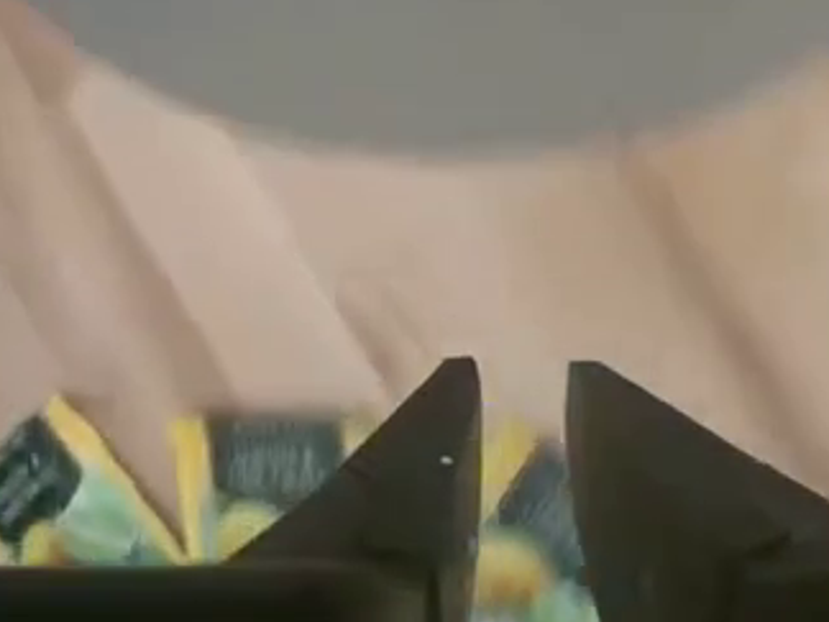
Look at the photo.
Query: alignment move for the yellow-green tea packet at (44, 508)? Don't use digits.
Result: One hundred forty-three millimetres left, then one hundred fifteen millimetres down
